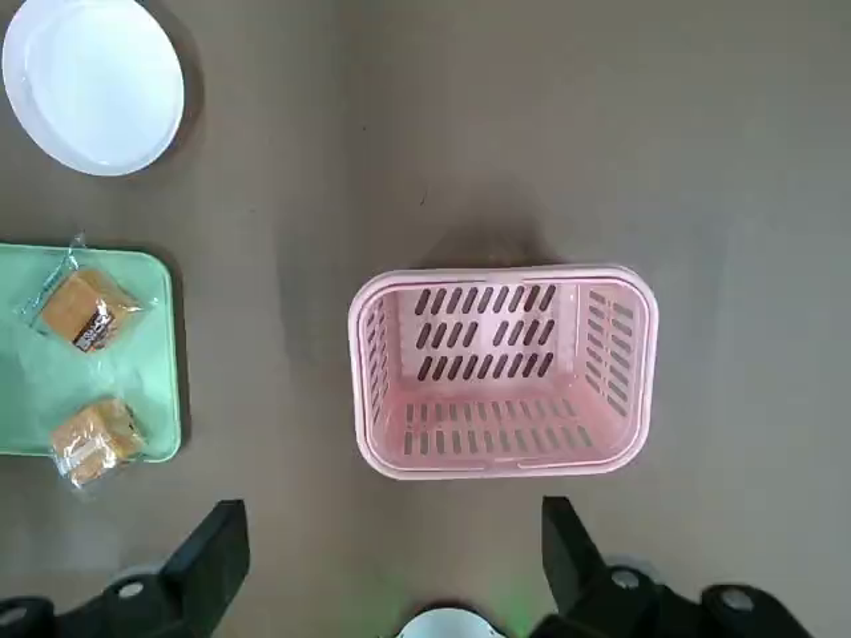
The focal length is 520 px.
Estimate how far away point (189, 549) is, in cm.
11.4
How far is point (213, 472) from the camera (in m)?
0.66
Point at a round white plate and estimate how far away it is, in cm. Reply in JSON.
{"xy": [93, 79], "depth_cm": 54.1}
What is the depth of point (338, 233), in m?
0.58
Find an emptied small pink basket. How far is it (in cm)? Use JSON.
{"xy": [515, 371], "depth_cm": 62.3}
